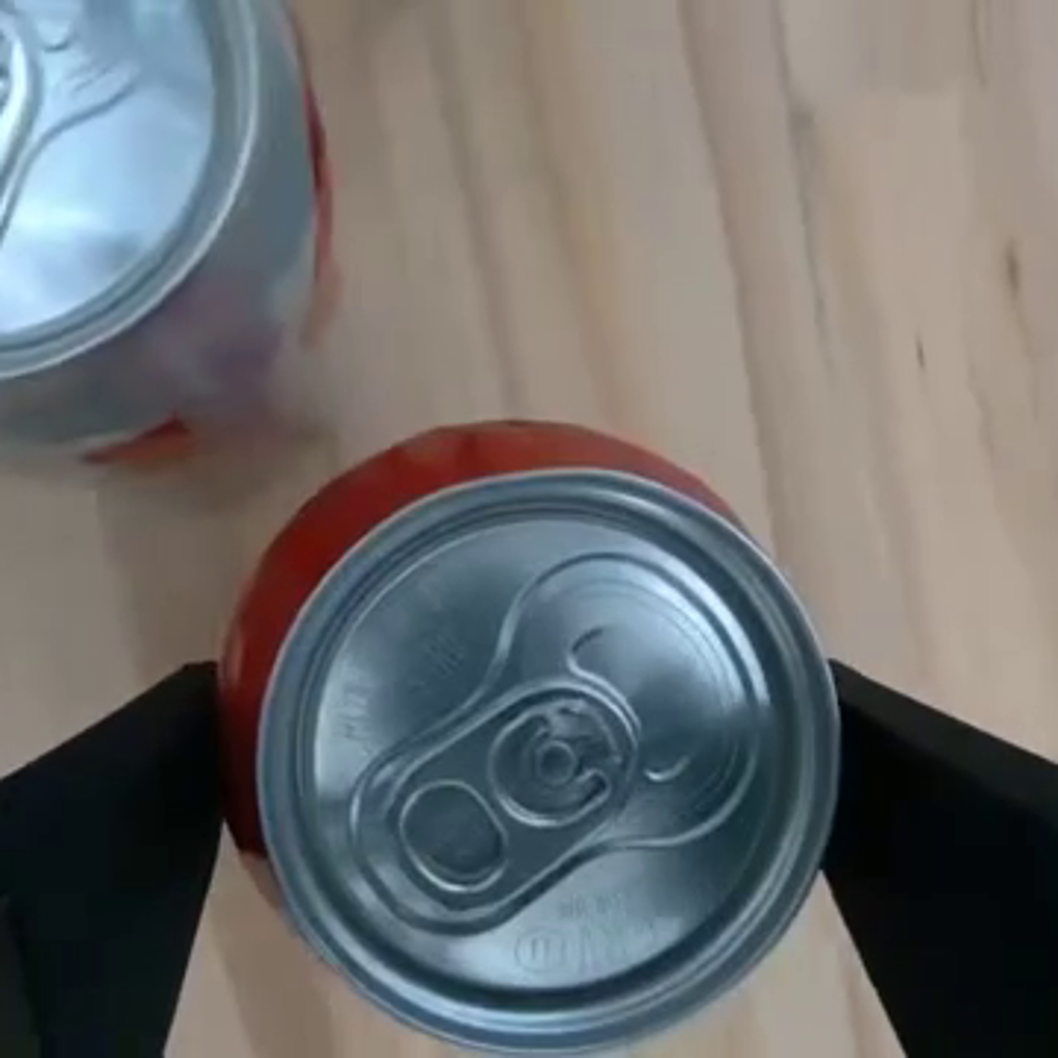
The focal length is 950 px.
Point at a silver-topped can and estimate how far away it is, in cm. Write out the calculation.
Location: (533, 700)
Opposite edges: (349, 475), (709, 1001)
Apparent size = √((709 − 349)² + (1001 − 475)²) = 637 px
Real size ≈ 6.1 cm
Distance = focal length × real size / apparent size = 950 × 6.1 / 637 = 9.1 cm
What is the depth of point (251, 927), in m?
0.206
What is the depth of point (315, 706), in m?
0.087
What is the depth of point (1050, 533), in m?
0.218
